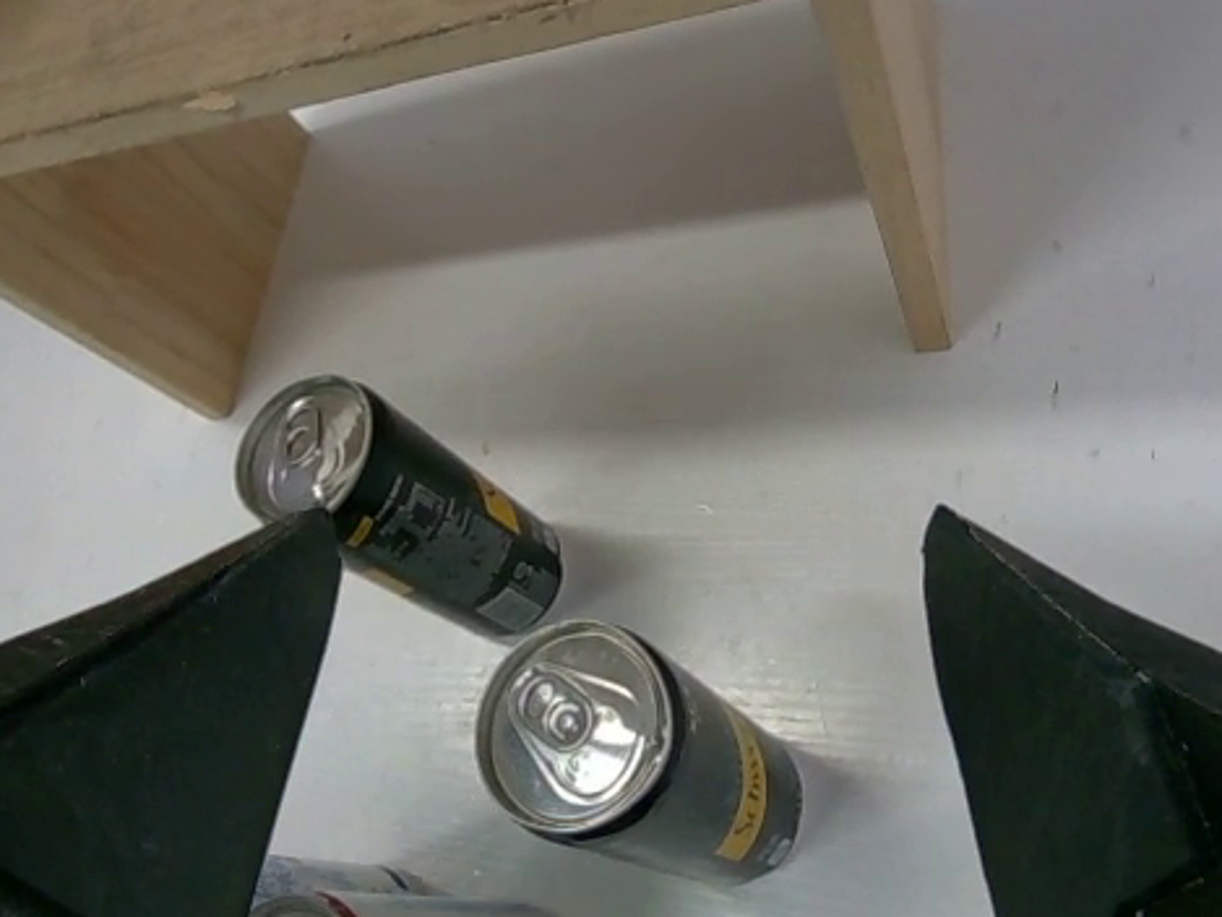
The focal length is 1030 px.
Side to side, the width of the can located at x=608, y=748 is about 5.1 centimetres.
